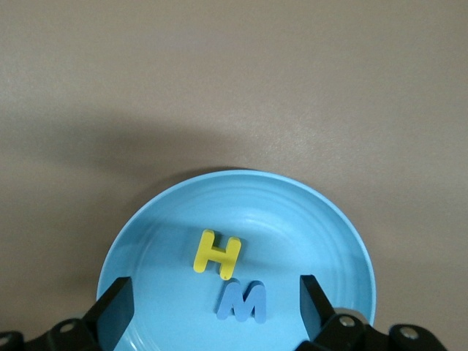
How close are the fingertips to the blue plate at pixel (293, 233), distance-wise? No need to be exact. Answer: Roughly 8cm
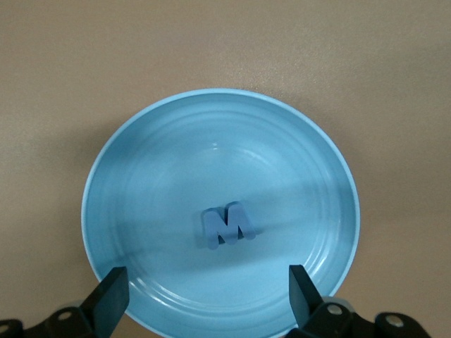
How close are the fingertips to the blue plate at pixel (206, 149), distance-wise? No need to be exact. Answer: Roughly 8cm
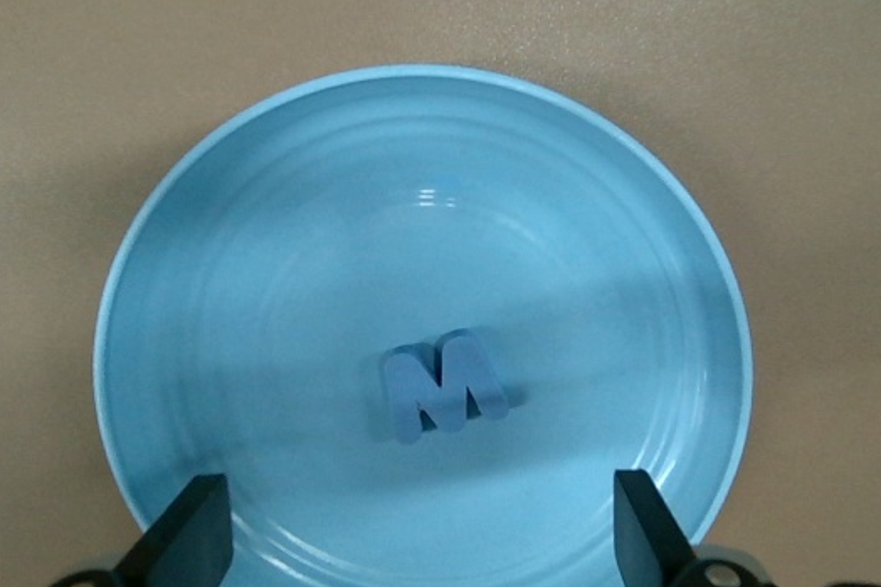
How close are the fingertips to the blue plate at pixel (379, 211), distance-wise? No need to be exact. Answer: Roughly 8cm
